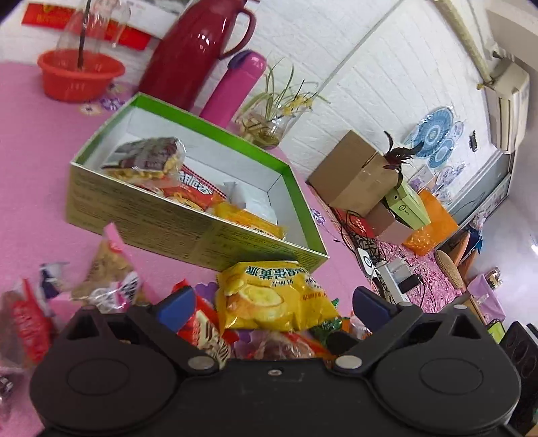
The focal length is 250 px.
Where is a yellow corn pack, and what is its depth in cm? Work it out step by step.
Pixel: (264, 294)
Edges: (215, 298), (326, 295)
Size in pixels = sqrt((326 - 215)^2 + (298 - 295)^2) = 111 px
Real size ≈ 9.7 cm
Depth = focal length * real size / size in pixels = 250 * 9.7 / 111 = 21.8 cm
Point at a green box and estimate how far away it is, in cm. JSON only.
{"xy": [404, 202], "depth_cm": 90.2}
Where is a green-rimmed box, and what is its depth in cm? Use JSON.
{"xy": [150, 222], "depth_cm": 19.5}
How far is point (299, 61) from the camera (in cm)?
54.5
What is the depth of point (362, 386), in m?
0.050
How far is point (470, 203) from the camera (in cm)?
195.8
